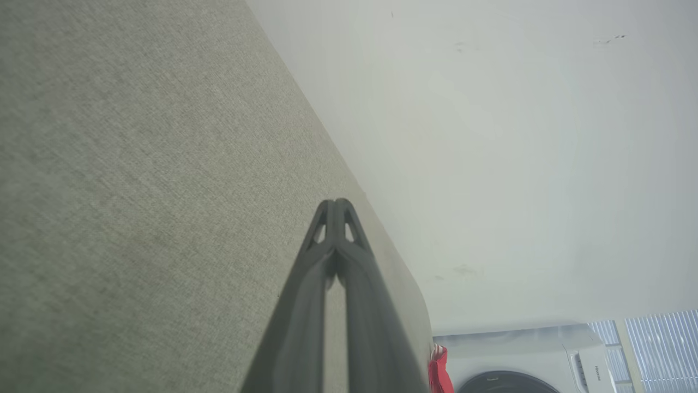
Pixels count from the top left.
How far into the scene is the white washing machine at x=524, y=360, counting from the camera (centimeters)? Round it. 105cm
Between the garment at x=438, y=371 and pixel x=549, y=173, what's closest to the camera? the garment at x=438, y=371
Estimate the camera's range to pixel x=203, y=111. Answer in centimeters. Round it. 21cm
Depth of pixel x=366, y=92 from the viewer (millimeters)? 580mm
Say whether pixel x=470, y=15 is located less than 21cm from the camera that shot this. no
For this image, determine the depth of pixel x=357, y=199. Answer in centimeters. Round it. 45cm
